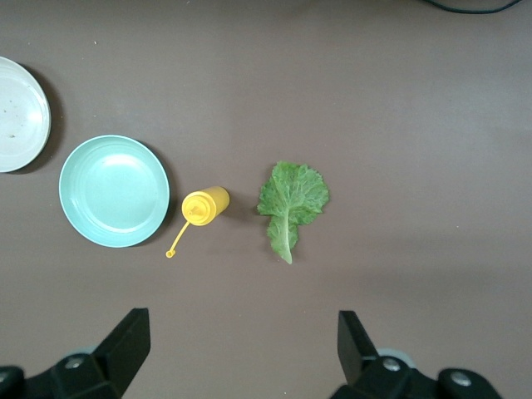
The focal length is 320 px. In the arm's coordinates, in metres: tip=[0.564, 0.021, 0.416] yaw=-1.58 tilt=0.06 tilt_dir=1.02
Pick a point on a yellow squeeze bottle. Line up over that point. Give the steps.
Yellow squeeze bottle: at (204, 207)
Where the gripper would land: (271, 215)
Error right in the picture ≈ -0.085 m
Error up in the picture ≈ 0.029 m
Picture right, in the arm's axes = (cos(yaw), sin(yaw)) = (cos(-1.58), sin(-1.58)) = (-0.009, -1.000)
Picture up, in the arm's axes = (-sin(yaw), cos(yaw)) = (1.000, -0.009)
Move = error right × picture right + error up × picture up = -0.085 × (-0.009, -1.000) + 0.029 × (1.000, -0.009) = (0.030, 0.085) m
New position = tip + move = (0.564, 0.021) + (0.030, 0.085) = (0.594, 0.106) m
Length of the move = √(0.030² + 0.085²) = 0.090 m
Lined up before moving (within 0.02 m)? 0.090 ≥ 0.02, so no
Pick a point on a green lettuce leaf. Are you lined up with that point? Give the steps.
Green lettuce leaf: at (291, 200)
Where the gripper would land: (271, 215)
Error right in the picture ≈ 0.035 m
Error up in the picture ≈ 0.025 m
Picture right, in the arm's axes = (cos(yaw), sin(yaw)) = (cos(-1.58), sin(-1.58)) = (-0.009, -1.000)
Picture up, in the arm's axes = (-sin(yaw), cos(yaw)) = (1.000, -0.009)
Move = error right × picture right + error up × picture up = 0.035 × (-0.009, -1.000) + 0.025 × (1.000, -0.009) = (0.025, -0.035) m
New position = tip + move = (0.564, 0.021) + (0.025, -0.035) = (0.589, -0.014) m
Length of the move = √(0.025² + (-0.035)²) = 0.043 m
Lined up (within 0.02 m)? 0.043 ≥ 0.02, so no
